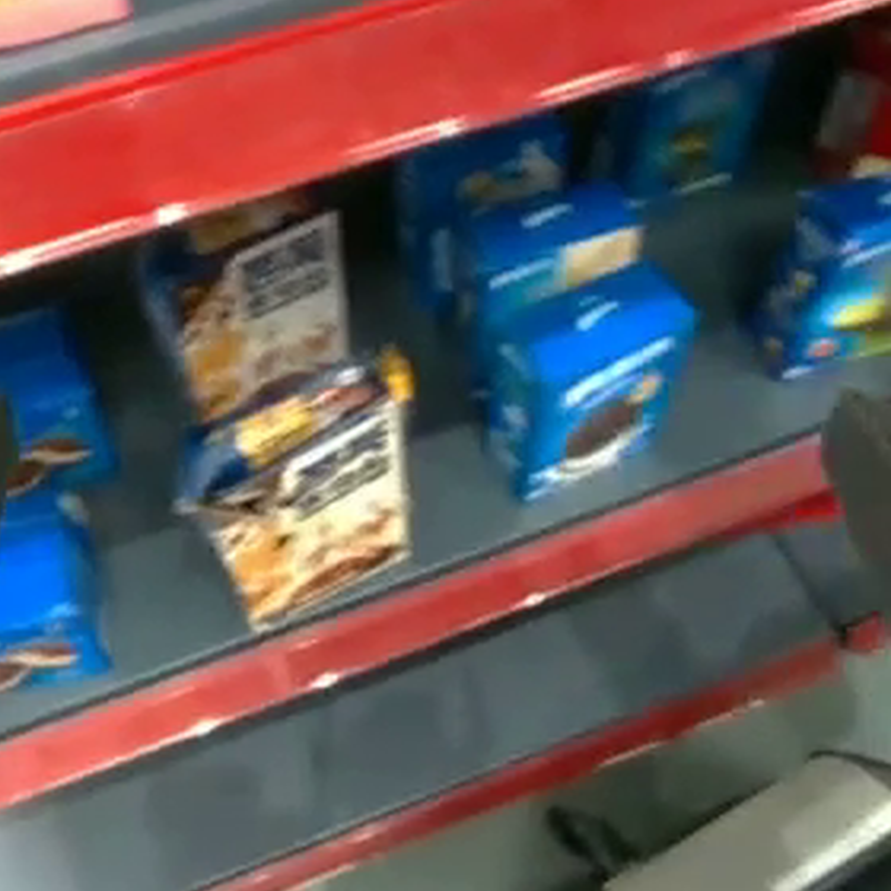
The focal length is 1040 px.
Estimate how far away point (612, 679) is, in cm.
99.9
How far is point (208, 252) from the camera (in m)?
0.55
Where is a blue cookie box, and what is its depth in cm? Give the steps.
Location: (679, 119)
Opposite edges: (595, 156), (759, 108)
Size in pixels = sqrt((759 - 595)**2 + (156 - 108)**2) = 171 px
True size ~ 11.5 cm
Depth = focal length * true size / size in pixels = 1040 * 11.5 / 171 = 69.9 cm
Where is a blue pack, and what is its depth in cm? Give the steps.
Location: (587, 354)
Opposite edges: (488, 422), (689, 335)
Size in pixels = sqrt((689 - 488)**2 + (422 - 335)**2) = 219 px
True size ~ 12.0 cm
Depth = focal length * true size / size in pixels = 1040 * 12.0 / 219 = 57.0 cm
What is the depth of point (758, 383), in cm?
68.5
